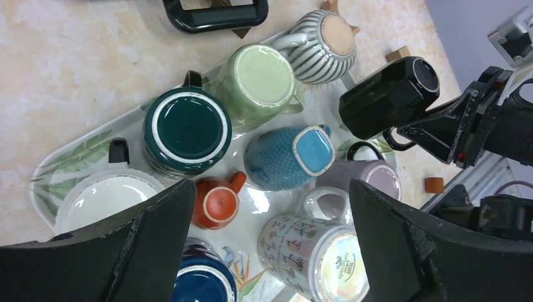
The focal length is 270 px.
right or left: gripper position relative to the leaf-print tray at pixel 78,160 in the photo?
right
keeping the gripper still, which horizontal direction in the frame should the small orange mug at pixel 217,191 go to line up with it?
right
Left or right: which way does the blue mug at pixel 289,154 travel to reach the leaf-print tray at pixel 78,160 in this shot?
left
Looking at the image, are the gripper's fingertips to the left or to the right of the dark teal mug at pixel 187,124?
right
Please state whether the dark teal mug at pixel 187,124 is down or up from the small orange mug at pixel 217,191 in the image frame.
up
